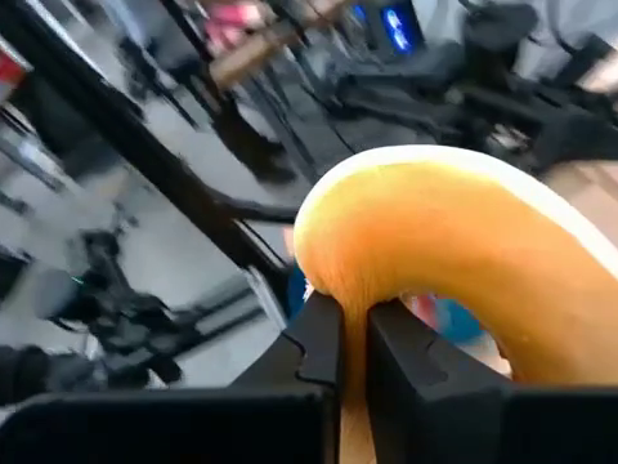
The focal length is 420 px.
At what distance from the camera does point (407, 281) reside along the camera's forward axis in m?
0.09

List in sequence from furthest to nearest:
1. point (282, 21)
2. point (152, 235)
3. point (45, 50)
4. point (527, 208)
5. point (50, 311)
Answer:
point (152, 235) > point (282, 21) > point (50, 311) > point (45, 50) > point (527, 208)

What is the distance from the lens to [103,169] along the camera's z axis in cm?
307.6

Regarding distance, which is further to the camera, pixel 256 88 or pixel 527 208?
pixel 256 88

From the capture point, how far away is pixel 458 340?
0.52m

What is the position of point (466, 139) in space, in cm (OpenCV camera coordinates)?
(20.4, -11.9, 53.9)

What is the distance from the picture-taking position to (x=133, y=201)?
331.9 centimetres

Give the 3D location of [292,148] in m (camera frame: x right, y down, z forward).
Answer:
(-0.076, -0.392, 1.976)

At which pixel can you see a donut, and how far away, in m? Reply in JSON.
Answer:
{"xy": [483, 263], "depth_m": 0.087}

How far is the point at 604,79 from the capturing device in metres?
0.67

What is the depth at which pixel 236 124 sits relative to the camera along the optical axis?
204.0 cm

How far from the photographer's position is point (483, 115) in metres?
0.49

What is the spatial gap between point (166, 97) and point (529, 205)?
2.02m

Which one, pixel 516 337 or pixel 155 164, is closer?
pixel 516 337

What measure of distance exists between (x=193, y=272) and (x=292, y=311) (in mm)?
1850

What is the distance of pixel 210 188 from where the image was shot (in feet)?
1.85

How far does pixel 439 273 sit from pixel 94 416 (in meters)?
0.07

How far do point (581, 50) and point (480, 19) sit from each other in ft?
0.35
